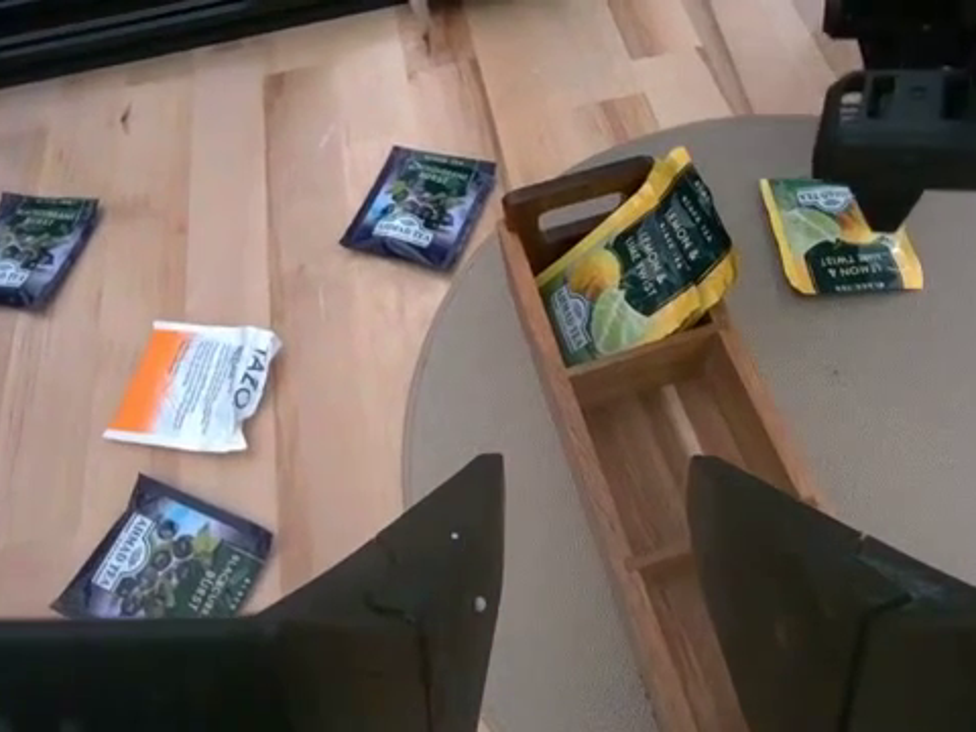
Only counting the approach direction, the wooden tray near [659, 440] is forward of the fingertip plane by 16.6 centimeters.
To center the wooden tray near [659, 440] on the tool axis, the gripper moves 4.2 centimeters to the right and 7.6 centimeters down.
